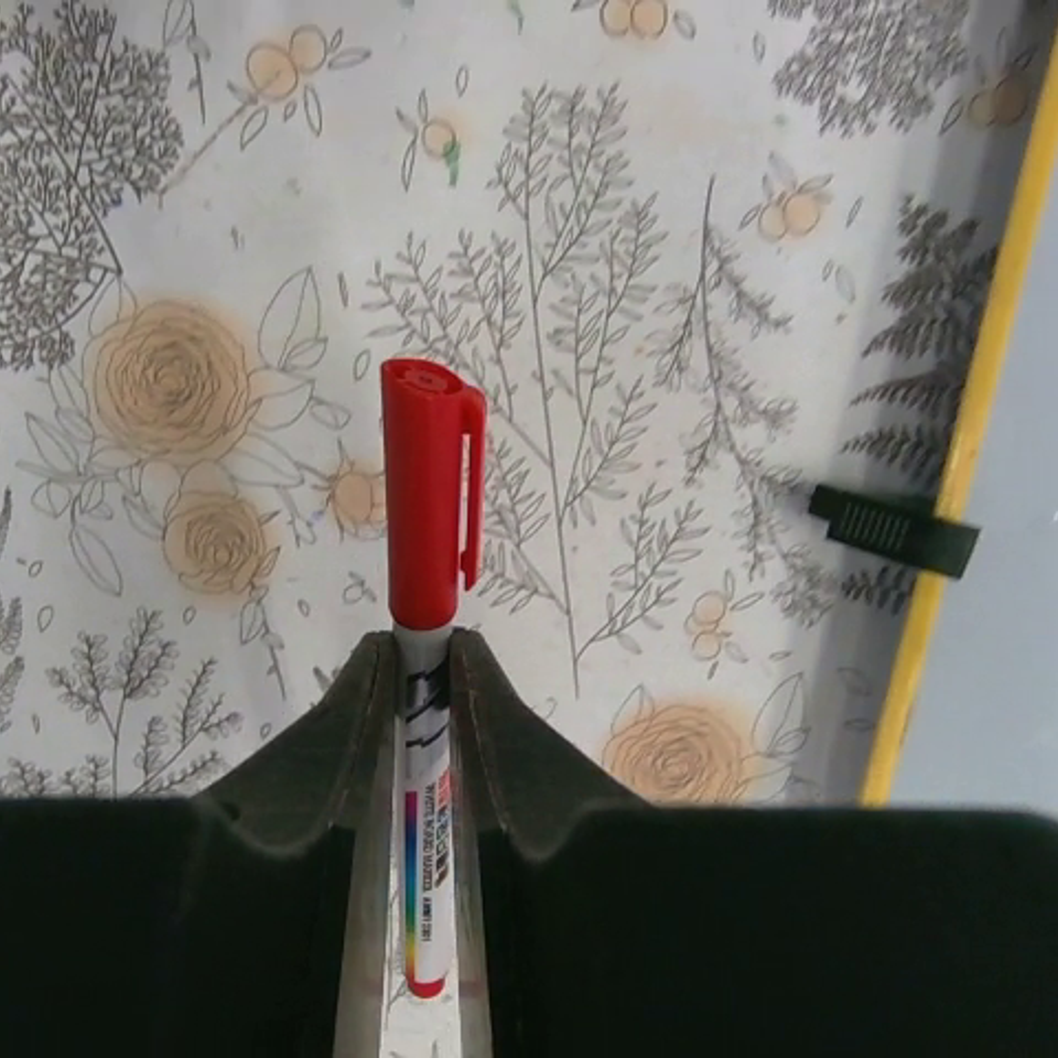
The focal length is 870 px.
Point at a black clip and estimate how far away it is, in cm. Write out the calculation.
Pixel: (893, 530)
Edge pixels: (812, 498), (970, 553)
Size in pixels = √((970 - 812)² + (553 - 498)²) = 167 px
True size ≈ 3.9 cm
Distance from the camera = focal length × true size / size in pixels = 870 × 3.9 / 167 = 20.3 cm
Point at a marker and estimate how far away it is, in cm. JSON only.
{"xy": [428, 530], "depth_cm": 12.7}
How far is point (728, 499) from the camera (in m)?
0.231
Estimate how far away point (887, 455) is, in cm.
23.3
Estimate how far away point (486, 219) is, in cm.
21.3
